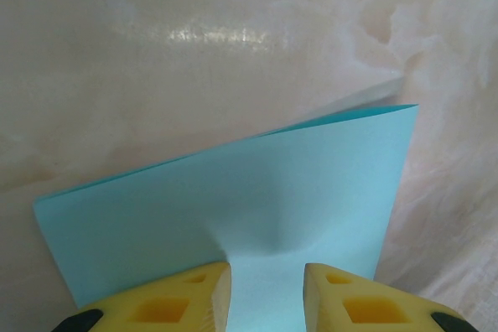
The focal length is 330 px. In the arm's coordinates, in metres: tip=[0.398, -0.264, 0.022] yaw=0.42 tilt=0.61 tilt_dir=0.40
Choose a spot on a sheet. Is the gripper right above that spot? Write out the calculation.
Sheet: pixel (251, 198)
Where the gripper would land: (254, 267)
Offset right in the image ≈ -0.001 m
Offset up in the image ≈ 0.025 m
Image right, in the arm's axes = (cos(yaw), sin(yaw)) = (cos(0.42), sin(0.42)) = (0.913, 0.408)
Image up, in the arm's axes = (-sin(yaw), cos(yaw)) = (-0.408, 0.913)
Move = offset right · image right + offset up · image up = -0.001 · (0.913, 0.408) + 0.025 · (-0.408, 0.913) = (-0.011, 0.022) m
Goal = tip + move = (0.398, -0.264) + (-0.011, 0.022) = (0.387, -0.242) m
Length of the move = √((-0.011)² + 0.022²) = 0.025 m
Lined up (within 0.02 m)? 0.025 ≥ 0.02, so no
